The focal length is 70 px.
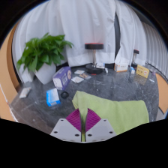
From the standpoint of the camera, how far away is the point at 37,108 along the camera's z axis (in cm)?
28.3

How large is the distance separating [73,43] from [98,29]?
257 mm

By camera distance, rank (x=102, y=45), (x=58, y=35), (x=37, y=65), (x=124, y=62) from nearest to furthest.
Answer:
1. (x=37, y=65)
2. (x=58, y=35)
3. (x=102, y=45)
4. (x=124, y=62)

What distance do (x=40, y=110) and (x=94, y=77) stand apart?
0.454 m

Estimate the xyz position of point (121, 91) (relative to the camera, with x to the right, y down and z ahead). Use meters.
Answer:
(0.241, 0.047, 0.368)

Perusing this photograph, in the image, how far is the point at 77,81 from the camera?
0.482 meters

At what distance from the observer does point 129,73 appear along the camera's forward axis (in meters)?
0.562

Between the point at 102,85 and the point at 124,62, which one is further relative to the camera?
the point at 124,62

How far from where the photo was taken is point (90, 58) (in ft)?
2.081

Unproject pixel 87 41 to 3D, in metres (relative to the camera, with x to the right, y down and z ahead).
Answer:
(0.029, -0.377, 0.501)

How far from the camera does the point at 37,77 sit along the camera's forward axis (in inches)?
23.97

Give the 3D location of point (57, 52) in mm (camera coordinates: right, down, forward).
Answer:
(-152, -175, 321)

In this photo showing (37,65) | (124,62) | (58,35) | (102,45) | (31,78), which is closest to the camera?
(37,65)

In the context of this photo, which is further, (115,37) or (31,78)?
(31,78)

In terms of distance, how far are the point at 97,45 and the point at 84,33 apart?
0.575 feet

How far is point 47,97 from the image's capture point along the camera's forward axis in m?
0.322

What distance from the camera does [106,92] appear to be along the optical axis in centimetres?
37.0

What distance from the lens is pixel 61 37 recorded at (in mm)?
369

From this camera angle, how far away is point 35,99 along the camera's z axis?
34.1 centimetres

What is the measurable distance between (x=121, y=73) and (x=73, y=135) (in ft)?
2.133

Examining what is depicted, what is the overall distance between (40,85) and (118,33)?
2.929ft

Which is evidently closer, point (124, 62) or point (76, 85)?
point (76, 85)

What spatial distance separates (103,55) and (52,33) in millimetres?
545
